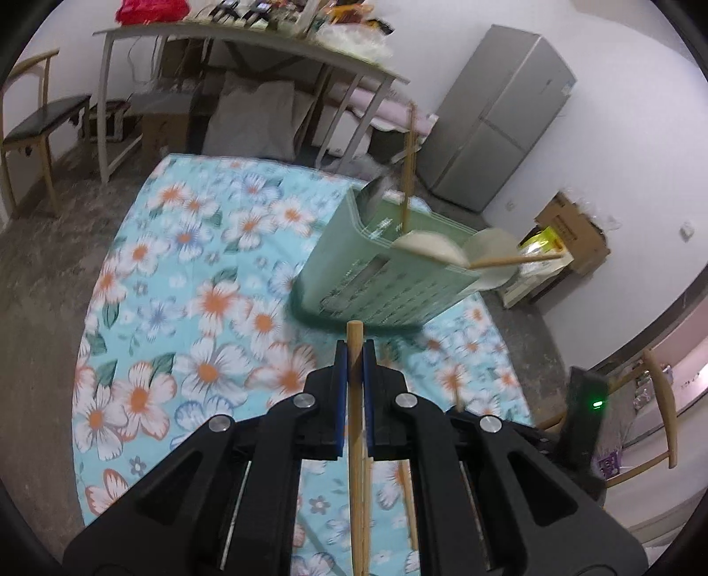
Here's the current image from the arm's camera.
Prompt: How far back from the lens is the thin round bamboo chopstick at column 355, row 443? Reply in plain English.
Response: The range from the camera to the thin round bamboo chopstick at column 355, row 443 is 10.1 cm.

